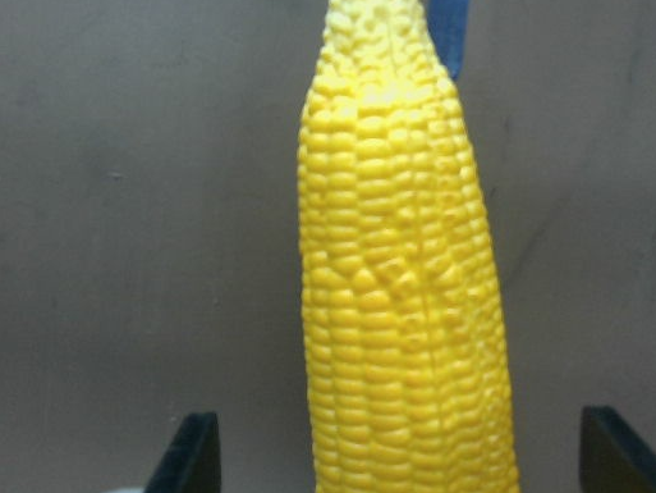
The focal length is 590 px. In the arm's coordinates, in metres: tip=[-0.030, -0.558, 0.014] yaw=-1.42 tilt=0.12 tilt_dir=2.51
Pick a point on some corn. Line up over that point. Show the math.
Corn: at (406, 350)
Where the gripper would land: (394, 423)
Error right in the image ≈ 0.002 m
Error up in the image ≈ 0.035 m
Image right, in the arm's axes = (cos(yaw), sin(yaw)) = (cos(-1.42), sin(-1.42)) = (0.150, -0.989)
Image up, in the arm's axes = (-sin(yaw), cos(yaw)) = (0.989, 0.150)
Move = error right × image right + error up × image up = 0.002 × (0.150, -0.989) + 0.035 × (0.989, 0.150) = (0.035, 0.003) m
New position = tip + move = (-0.030, -0.558) + (0.035, 0.003) = (0.005, -0.555) m
Distance to move = √(0.035² + 0.003²) = 0.035 m
Lined up before the move (within 0.02 m)? 0.035 ≥ 0.02, so no
